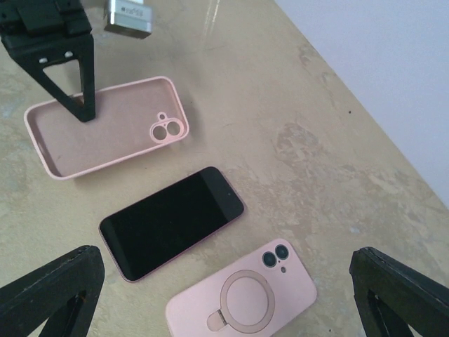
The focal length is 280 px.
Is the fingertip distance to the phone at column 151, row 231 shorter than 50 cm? yes
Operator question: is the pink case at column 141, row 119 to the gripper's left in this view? yes
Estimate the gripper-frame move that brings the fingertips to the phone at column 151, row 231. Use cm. left 7.6; down 10.9; forward 14.9
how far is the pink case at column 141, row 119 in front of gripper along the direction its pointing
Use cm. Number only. 22.4
